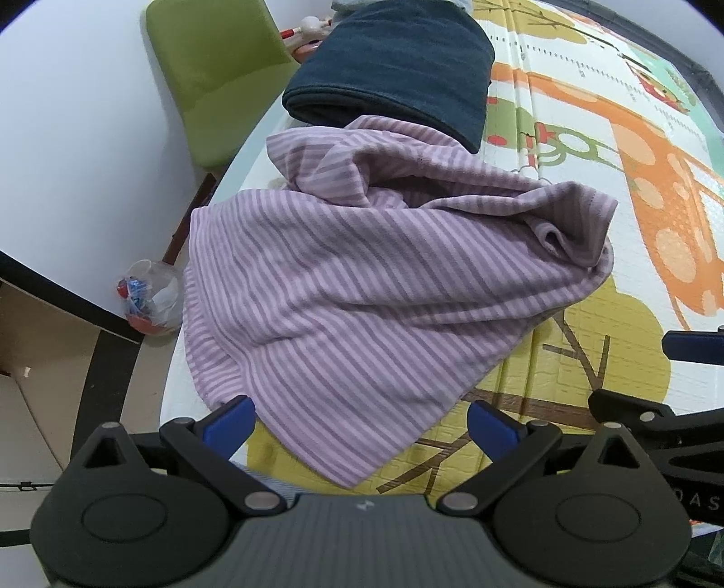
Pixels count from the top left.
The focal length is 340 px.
- Distance (the crumpled purple striped garment seen at 353,294, the colourful play mat seen at 588,317): 20.4 centimetres
- the green chair seen at 208,82 distance from lens: 96.7 centimetres
- viewer distance to the folded dark blue garment seen at 398,68: 28.8 centimetres
- z offset the crumpled purple striped garment seen at 353,294 from the spot at 480,211: 2.9 centimetres
